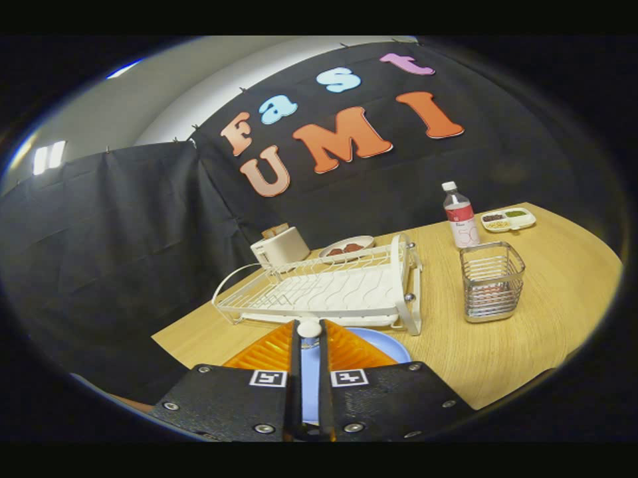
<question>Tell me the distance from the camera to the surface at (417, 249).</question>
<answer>54.7 cm</answer>
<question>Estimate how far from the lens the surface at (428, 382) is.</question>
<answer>5.6 cm</answer>
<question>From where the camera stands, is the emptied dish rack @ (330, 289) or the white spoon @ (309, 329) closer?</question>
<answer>the white spoon</answer>
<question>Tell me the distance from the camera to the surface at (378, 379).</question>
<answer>6.3 cm</answer>
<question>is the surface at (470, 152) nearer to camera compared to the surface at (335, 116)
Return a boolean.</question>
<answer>true</answer>
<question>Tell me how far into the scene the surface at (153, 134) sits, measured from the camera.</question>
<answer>138.1 cm</answer>
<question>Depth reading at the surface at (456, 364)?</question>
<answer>16.5 cm</answer>
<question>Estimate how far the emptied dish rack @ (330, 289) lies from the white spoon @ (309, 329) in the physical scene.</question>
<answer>37.6 cm</answer>
